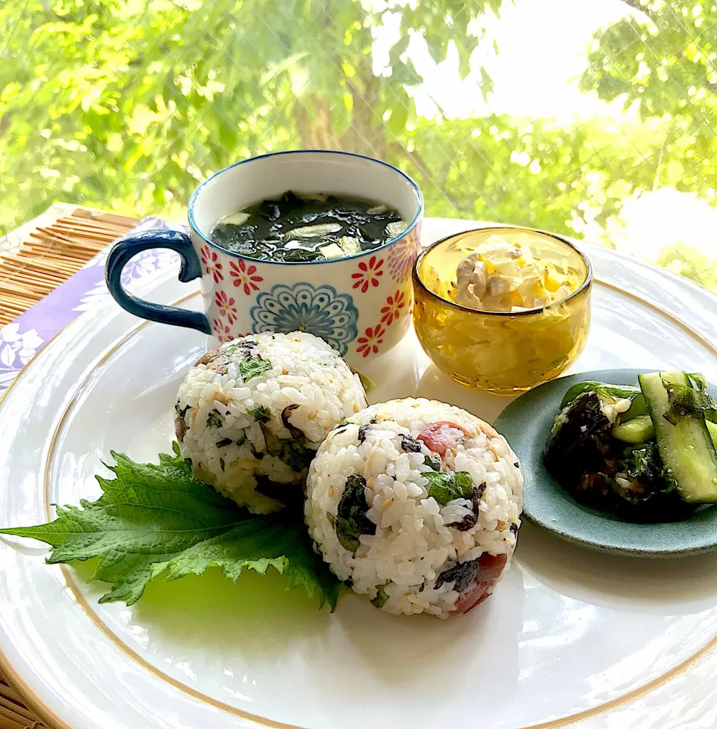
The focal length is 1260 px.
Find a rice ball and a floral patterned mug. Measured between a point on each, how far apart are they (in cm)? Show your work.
Rice ball: pixel (415, 506), depth ≈ 39.1 cm
Floral patterned mug: pixel (283, 287), depth ≈ 48.1 cm
Offset in the image plane ≈ 8.7 cm
Depth offset = 48.1 - 39.1 = 9.0 cm
Distance = √(offset in the image plane² + depth offset²) = √(8.7² + 9.0²) = 12.5 cm
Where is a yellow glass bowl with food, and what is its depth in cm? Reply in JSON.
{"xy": [503, 306], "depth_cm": 47.9}
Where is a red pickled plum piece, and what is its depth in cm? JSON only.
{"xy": [482, 582], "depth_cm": 40.1}
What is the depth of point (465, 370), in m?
0.491
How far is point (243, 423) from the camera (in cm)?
42.4
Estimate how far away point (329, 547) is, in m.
0.406
